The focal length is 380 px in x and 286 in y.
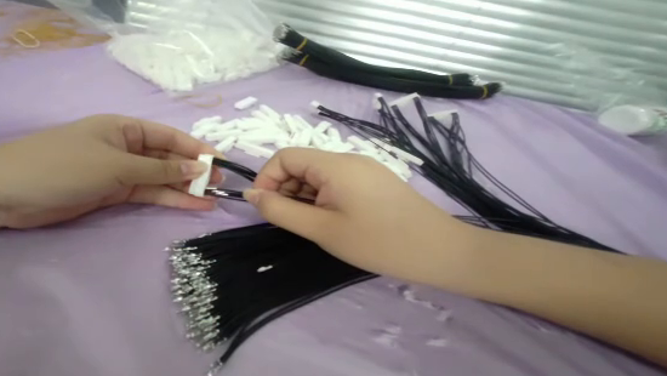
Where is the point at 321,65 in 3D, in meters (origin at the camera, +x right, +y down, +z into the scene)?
(-0.016, -0.219, 0.511)

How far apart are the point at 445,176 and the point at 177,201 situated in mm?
231

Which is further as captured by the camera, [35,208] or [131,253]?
[131,253]

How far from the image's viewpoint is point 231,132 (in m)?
0.309

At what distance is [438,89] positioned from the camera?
59.5cm

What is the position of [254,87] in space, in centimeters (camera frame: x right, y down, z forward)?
(-8.7, -15.0, 41.3)

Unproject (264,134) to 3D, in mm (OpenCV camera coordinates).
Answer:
(-58, -60, 320)

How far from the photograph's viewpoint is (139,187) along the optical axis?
20.5 centimetres

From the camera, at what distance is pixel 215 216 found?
22.4 cm

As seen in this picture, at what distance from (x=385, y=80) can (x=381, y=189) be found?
420mm

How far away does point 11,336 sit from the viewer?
12.9 centimetres

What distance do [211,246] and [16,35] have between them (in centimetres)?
43.3

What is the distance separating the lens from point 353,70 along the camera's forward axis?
523mm

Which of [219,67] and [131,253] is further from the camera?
[219,67]

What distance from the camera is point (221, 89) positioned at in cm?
38.2

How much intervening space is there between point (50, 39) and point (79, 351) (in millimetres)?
467

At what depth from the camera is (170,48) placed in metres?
0.383

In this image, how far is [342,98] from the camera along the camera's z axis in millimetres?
465

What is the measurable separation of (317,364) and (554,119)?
0.555 meters

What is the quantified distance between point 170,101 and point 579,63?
1.841 ft

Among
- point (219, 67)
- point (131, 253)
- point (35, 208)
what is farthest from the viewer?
point (219, 67)

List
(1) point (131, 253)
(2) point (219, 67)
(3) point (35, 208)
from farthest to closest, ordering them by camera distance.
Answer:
1. (2) point (219, 67)
2. (1) point (131, 253)
3. (3) point (35, 208)
